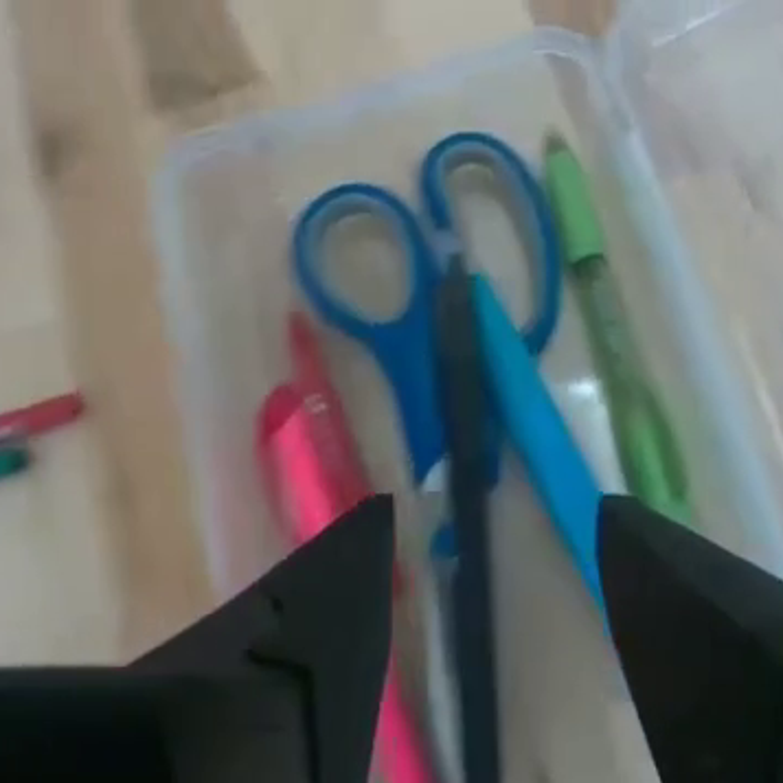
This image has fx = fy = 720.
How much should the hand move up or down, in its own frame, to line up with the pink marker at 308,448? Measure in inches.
Move the gripper 1.0 in down.
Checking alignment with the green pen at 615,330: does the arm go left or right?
The answer is right.
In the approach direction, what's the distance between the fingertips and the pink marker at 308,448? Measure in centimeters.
Around 8.3 cm to go.
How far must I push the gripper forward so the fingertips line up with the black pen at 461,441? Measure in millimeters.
I'd say 78 mm.
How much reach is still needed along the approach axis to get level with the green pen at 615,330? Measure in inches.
Approx. 3.9 in.
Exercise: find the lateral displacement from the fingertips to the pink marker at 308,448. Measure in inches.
I'd say 1.7 in left.
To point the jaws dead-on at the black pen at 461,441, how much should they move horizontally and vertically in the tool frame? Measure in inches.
Shift 0.1 in left and 0.8 in down.
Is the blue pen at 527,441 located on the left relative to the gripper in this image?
no
